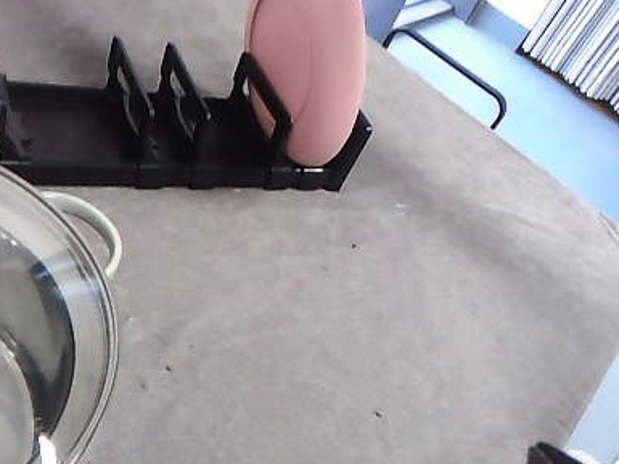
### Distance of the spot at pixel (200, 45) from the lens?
864 millimeters.

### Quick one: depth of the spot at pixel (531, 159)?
980 millimeters.

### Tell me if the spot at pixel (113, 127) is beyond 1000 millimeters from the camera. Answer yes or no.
No.

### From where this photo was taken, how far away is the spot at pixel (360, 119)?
712 millimeters.

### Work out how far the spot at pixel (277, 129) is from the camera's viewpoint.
688 millimeters.

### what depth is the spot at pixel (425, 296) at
688 millimeters.

